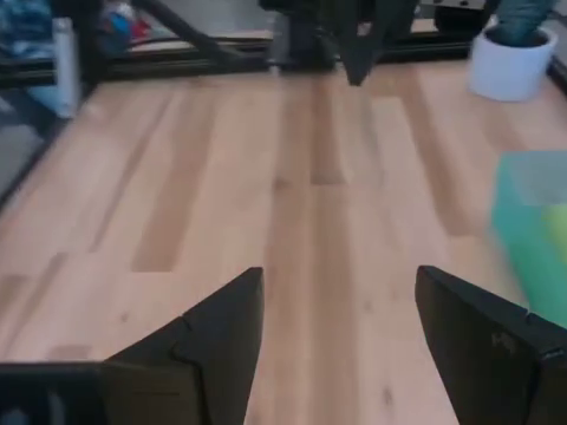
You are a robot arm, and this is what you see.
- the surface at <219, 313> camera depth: 7.4 centimeters
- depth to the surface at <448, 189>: 40.3 centimeters
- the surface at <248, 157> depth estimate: 46.7 centimeters
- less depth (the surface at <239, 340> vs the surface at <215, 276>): the surface at <239, 340>
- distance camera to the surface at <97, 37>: 63.7 centimeters
